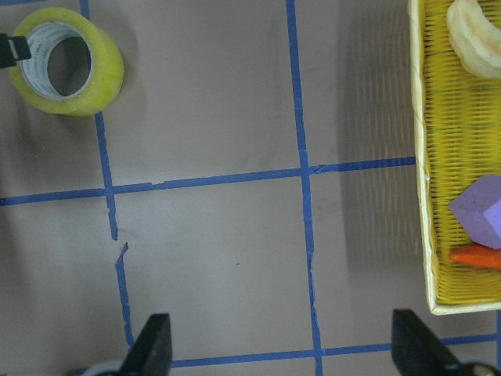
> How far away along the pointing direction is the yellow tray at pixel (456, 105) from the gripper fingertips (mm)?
281 mm along the approach axis.
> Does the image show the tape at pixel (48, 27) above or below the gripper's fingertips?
The tape at pixel (48, 27) appears above the gripper's fingertips in the image.
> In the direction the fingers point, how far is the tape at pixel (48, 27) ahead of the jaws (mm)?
Around 254 mm to go.
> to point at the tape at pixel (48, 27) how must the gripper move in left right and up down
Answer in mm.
Slide 236 mm to the left and 209 mm up.
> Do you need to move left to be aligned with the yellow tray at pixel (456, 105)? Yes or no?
No.
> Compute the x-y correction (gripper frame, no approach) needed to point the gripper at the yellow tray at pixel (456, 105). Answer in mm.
The alignment correction needed for the yellow tray at pixel (456, 105) in the end effector's frame is 225 mm to the right and 128 mm up.
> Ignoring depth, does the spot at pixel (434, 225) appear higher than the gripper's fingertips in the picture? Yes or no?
Yes.
